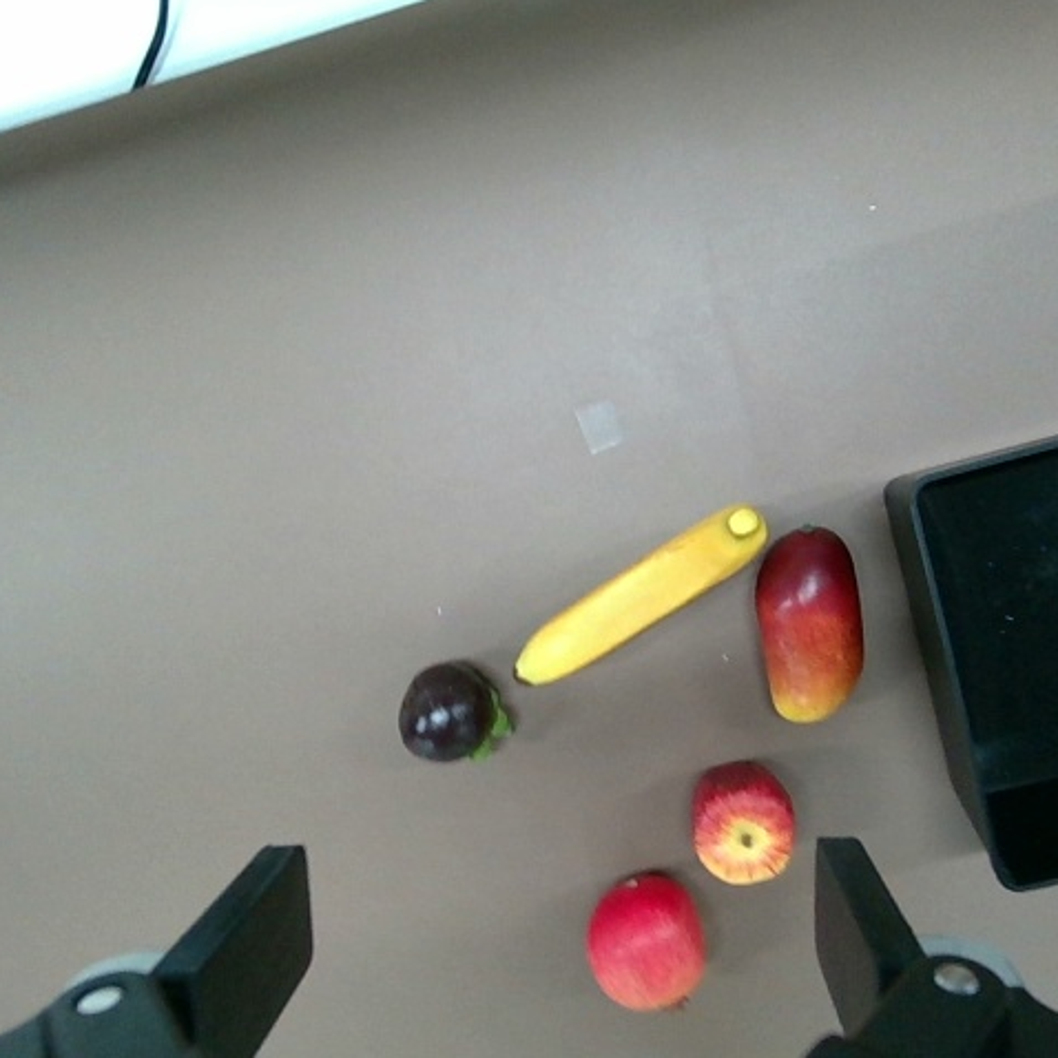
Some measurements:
**Which direction, right or left, would the dark purple fruit at (450, 713) need to go to end up on the other side of the long yellow banana as seen by the camera?**
right

**Explaining to a person looking back at the camera: is the long yellow banana on their right or left relative to the dark purple fruit at (450, 713)?**
left

